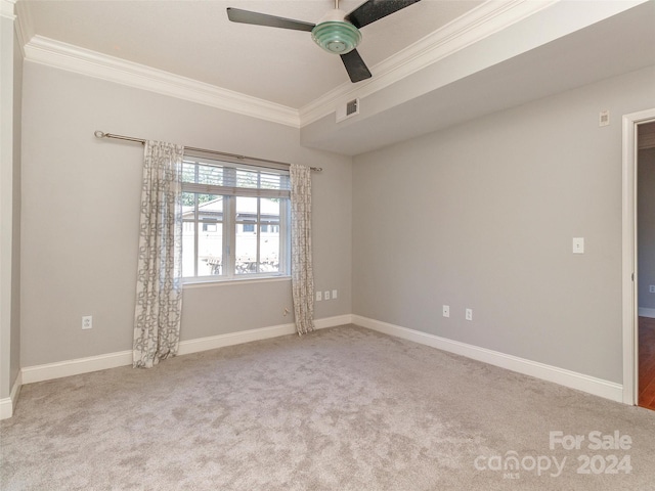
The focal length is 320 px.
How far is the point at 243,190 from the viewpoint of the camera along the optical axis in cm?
378

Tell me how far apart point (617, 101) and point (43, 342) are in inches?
193

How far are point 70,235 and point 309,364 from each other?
2406mm

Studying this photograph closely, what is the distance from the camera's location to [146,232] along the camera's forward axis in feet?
10.1

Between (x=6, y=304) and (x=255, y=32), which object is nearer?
(x=6, y=304)

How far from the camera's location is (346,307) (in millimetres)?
4699

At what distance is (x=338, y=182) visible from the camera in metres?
4.59

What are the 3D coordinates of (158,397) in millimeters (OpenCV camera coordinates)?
(-1271, 1140, 2436)

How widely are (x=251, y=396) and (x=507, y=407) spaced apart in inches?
72.9

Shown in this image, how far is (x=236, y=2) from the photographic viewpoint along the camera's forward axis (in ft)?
7.32

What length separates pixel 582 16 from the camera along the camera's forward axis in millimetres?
1852

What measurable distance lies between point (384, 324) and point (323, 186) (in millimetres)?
2011

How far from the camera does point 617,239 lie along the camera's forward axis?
2.42m

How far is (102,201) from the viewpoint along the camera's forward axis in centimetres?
296

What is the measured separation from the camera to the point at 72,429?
2014mm

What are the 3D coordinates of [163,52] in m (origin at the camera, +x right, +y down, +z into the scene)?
(-1.43, -1.67, 2.82)

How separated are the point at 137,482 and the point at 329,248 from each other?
3.28 m

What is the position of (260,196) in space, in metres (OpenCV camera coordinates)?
(-0.81, -0.59, 3.92)

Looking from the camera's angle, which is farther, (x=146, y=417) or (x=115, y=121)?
(x=115, y=121)

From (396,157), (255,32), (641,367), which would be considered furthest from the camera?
(396,157)

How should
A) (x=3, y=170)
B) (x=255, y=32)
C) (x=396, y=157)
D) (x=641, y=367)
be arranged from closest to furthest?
(x=3, y=170), (x=255, y=32), (x=641, y=367), (x=396, y=157)

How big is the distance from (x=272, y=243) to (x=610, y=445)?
3.49 metres

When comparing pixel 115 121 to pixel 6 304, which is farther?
pixel 115 121
